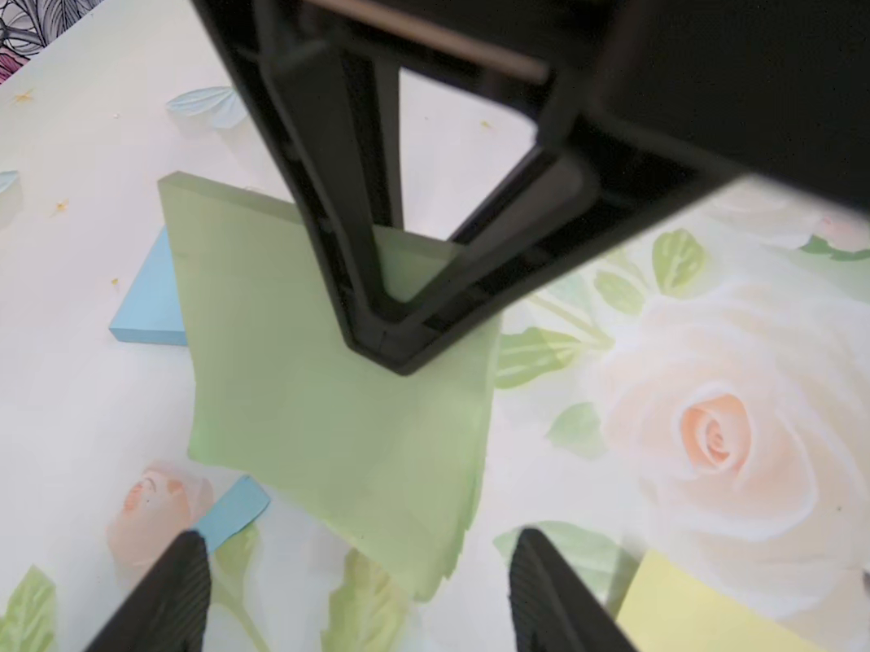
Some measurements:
To get my fingers lined up with the small blue scrap seen at (146,321), which way and how far do I move sideways?
=> About 12 centimeters left.
Along the approach direction, how far must the gripper still advance to reach the small blue scrap seen at (146,321)?
=> Approx. 19 centimeters.
